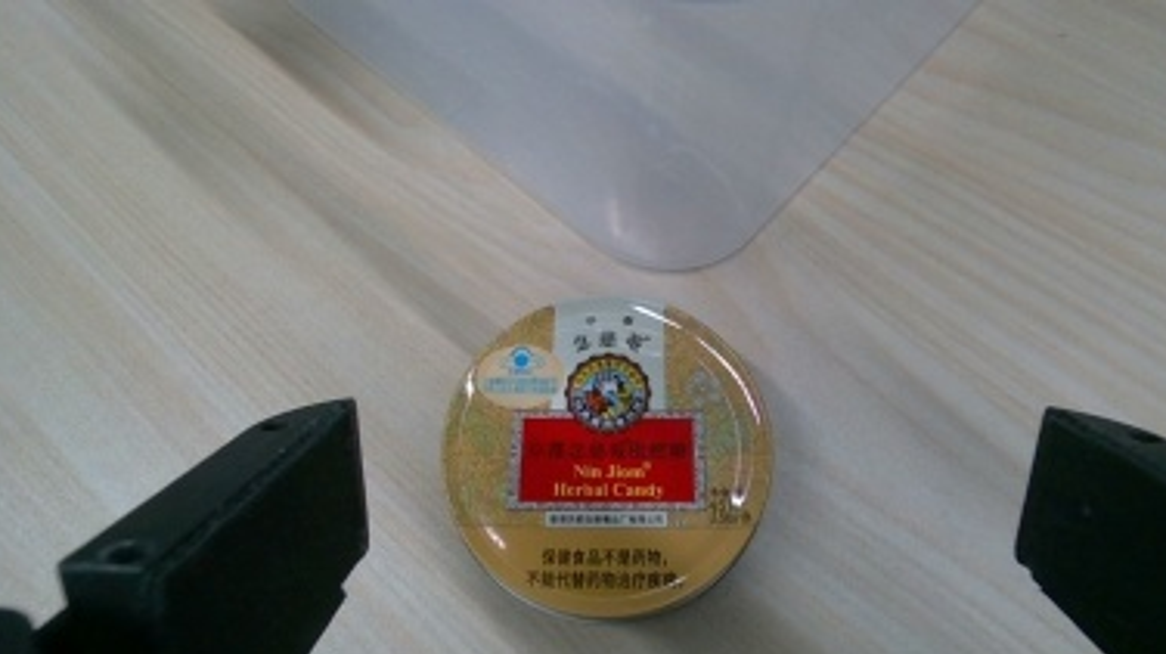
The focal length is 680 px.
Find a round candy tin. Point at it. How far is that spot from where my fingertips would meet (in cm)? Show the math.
Where the fingertips would meet: pixel (675, 423), depth ≈ 11.2 cm
Round candy tin: pixel (612, 447), depth ≈ 14.1 cm
Ahead = object depth - fingertip depth = 14.1 - 11.2 = 2.9 cm
Right of the fingertips ≈ -1.1 cm
Down from the fingertips ≈ 0.7 cm
Distance = √(ahead² + right² + down²) = √(2.9² + (-1.1)² + 0.7²) = 3.2 cm
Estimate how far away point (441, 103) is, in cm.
20.3
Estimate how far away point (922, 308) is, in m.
0.18
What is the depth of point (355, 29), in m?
0.21
